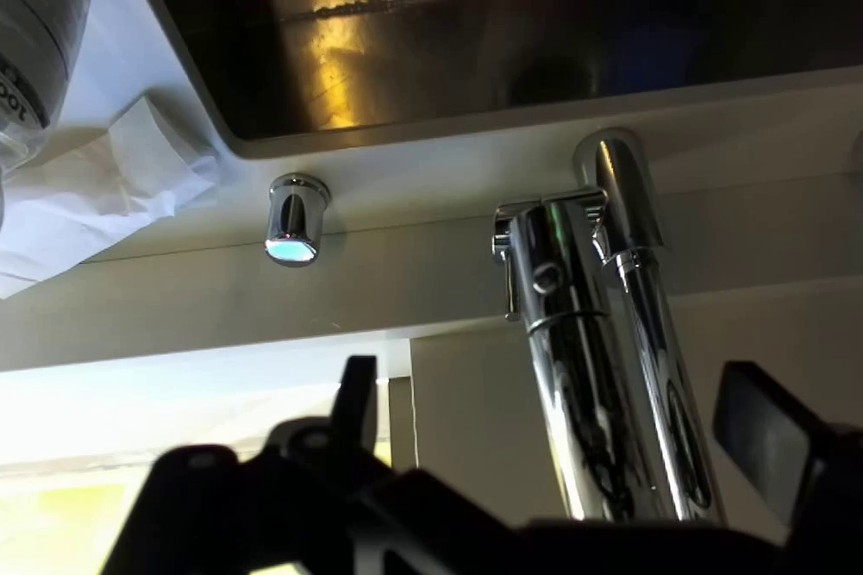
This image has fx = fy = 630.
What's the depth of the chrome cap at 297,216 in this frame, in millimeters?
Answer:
approx. 478 millimetres
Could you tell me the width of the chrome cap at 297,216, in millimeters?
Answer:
approx. 40 millimetres
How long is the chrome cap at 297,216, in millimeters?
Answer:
approx. 73 millimetres
